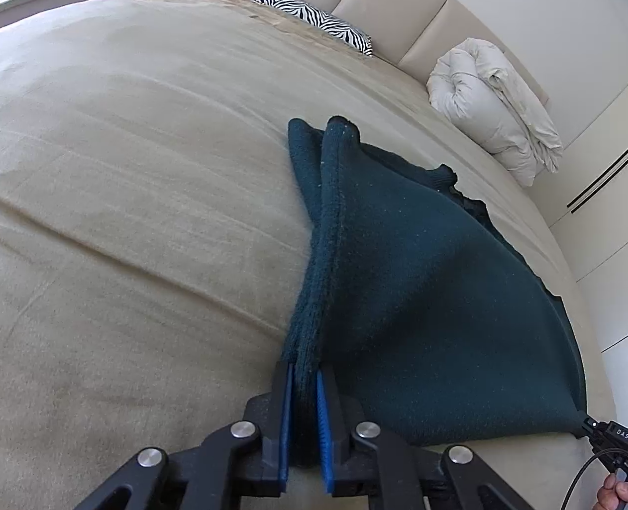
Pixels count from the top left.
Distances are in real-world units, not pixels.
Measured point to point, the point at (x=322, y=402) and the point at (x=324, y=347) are 0.036 m apart.
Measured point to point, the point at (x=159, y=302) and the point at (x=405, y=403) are 0.121 m apart.
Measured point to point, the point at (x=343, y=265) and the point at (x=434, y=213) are 0.133 m apart.
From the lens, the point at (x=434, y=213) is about 0.246 m away.
